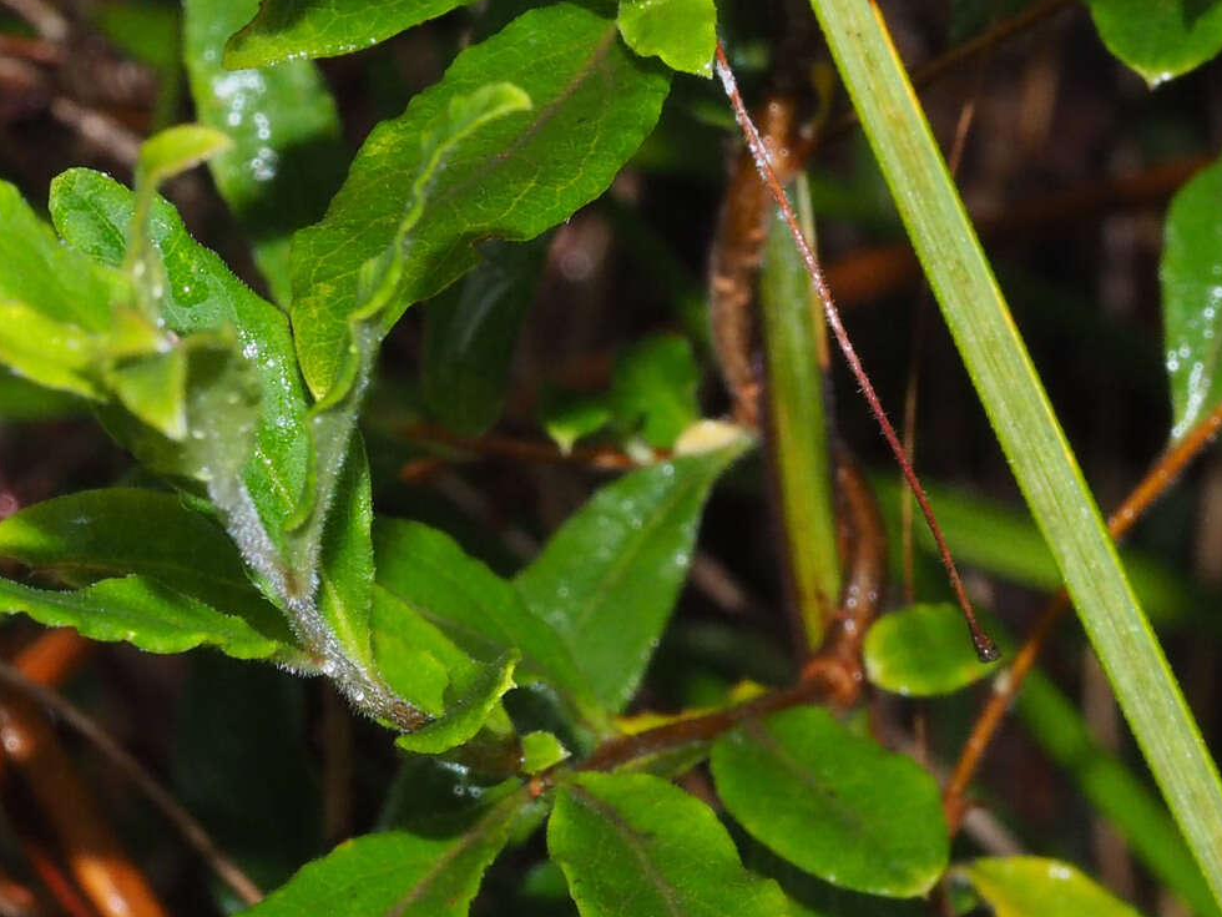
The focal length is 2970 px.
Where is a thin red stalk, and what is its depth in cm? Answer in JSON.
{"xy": [847, 351], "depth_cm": 19.8}
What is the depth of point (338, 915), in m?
0.195
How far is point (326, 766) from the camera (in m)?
0.266
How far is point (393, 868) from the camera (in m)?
0.197
